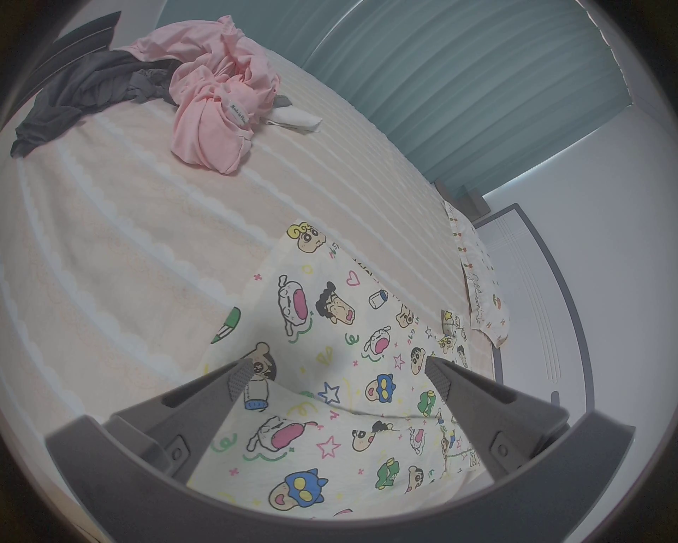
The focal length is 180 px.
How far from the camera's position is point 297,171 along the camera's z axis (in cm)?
27.7

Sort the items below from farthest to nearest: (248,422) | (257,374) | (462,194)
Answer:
1. (462,194)
2. (257,374)
3. (248,422)

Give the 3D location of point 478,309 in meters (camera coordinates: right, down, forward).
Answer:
(0.496, 0.132, 0.540)

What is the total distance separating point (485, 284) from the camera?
1.927ft

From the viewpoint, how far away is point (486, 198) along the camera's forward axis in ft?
3.922

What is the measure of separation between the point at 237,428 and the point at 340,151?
1.742ft

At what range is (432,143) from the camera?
3.474 feet

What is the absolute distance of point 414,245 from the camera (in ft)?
1.455

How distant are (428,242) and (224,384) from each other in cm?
58.2

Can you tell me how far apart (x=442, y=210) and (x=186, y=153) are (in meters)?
1.043

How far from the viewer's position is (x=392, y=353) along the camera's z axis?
0.829 feet

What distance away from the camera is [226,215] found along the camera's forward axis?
0.581ft

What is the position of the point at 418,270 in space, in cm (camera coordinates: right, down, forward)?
(18.8, -0.2, 40.5)

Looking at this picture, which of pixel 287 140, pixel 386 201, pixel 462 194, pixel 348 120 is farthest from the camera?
pixel 462 194

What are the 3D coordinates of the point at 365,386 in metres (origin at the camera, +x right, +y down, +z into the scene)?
(0.035, 0.143, 0.205)

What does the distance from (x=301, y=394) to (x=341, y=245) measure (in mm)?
199

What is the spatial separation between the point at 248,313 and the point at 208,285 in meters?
0.045

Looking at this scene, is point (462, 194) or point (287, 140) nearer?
point (287, 140)

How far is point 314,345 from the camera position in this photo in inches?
7.15

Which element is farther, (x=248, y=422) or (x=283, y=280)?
(x=283, y=280)

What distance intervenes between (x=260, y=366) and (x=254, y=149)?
295 millimetres

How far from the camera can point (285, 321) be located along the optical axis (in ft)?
0.526

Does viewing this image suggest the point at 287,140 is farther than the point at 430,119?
No
